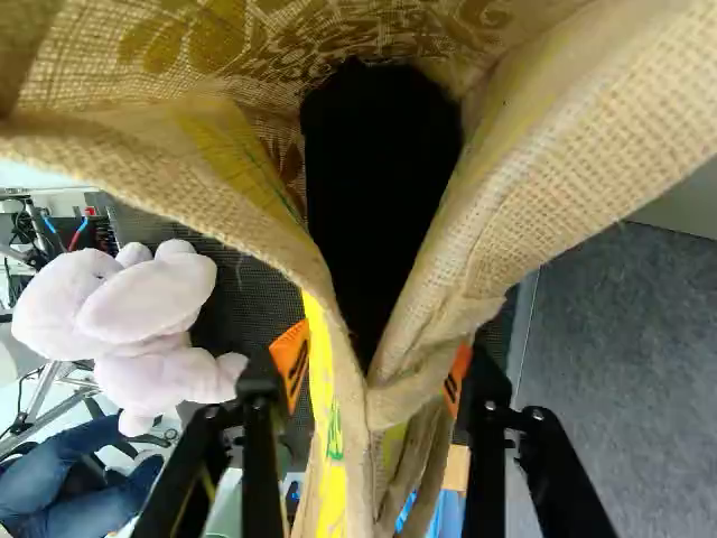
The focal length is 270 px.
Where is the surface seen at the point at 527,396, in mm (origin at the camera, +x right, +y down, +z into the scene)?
(207, 151, 351)

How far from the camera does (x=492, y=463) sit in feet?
0.316

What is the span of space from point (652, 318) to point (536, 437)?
0.137 m

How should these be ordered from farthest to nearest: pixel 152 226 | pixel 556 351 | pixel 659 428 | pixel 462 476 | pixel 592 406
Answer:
1. pixel 462 476
2. pixel 152 226
3. pixel 556 351
4. pixel 592 406
5. pixel 659 428

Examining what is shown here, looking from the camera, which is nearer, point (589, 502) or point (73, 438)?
point (589, 502)

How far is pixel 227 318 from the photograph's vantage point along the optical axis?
0.442m

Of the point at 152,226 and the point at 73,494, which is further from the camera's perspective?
the point at 73,494

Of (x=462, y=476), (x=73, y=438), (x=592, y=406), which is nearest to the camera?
(x=592, y=406)

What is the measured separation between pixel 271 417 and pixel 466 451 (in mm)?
467

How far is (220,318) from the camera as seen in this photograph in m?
0.444

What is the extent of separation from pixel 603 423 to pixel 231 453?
26.8 centimetres

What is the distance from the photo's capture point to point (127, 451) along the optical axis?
5.119ft

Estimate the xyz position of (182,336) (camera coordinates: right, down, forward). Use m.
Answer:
(-0.277, 0.083, 0.397)

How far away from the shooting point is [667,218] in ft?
0.516

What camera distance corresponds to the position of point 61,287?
0.275 meters

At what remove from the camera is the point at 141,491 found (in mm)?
1127

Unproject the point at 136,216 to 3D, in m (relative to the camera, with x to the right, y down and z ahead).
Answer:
(-0.356, -0.098, 0.406)

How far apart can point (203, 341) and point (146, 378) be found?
11.7 cm

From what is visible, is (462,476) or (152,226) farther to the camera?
(462,476)

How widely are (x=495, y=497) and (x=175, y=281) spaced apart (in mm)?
383

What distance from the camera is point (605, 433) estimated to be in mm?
209

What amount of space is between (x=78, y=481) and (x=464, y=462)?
1.600 meters

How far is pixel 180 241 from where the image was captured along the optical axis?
0.395 m
